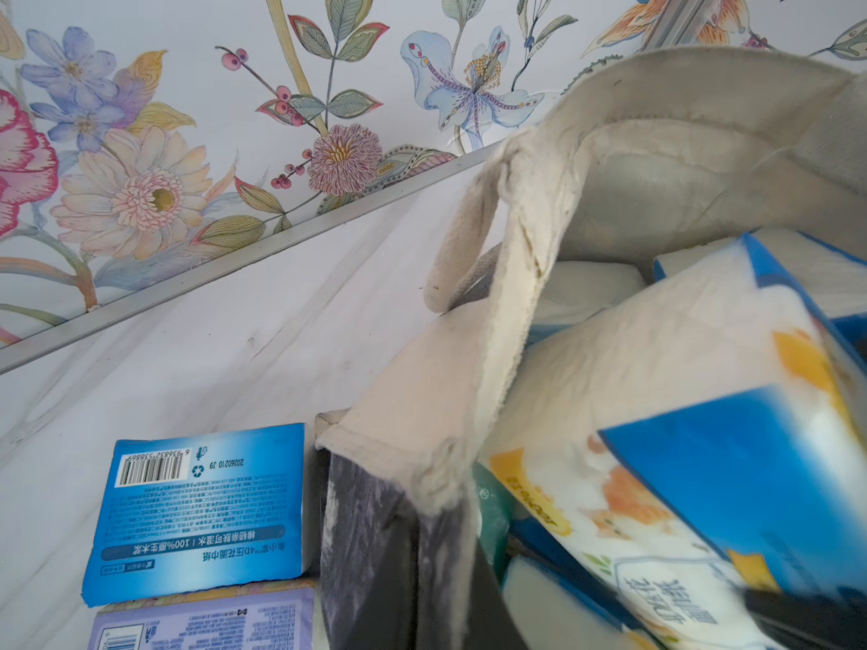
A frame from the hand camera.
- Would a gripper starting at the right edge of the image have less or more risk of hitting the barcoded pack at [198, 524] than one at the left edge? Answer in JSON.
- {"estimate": "less"}
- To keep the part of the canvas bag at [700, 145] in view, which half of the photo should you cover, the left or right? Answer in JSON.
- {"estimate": "left"}
